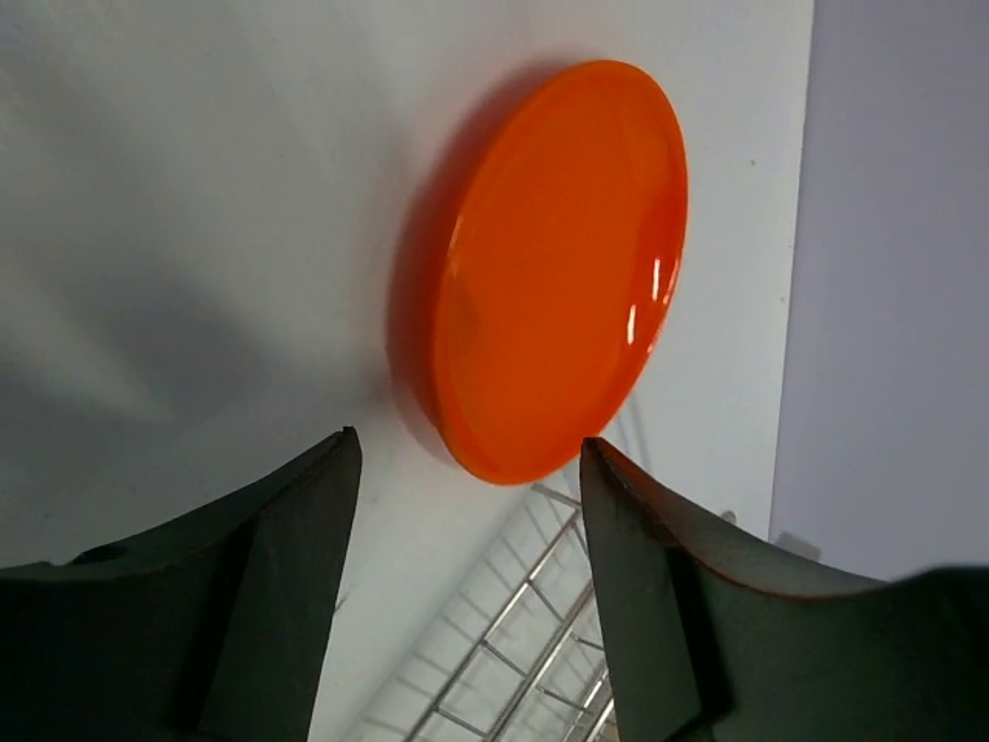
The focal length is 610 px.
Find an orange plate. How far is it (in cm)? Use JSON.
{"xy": [561, 266], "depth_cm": 22.3}
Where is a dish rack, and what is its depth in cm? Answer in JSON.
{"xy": [506, 665], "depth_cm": 32.4}
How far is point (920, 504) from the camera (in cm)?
60.3
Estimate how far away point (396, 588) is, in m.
0.23
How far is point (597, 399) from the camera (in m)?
0.27
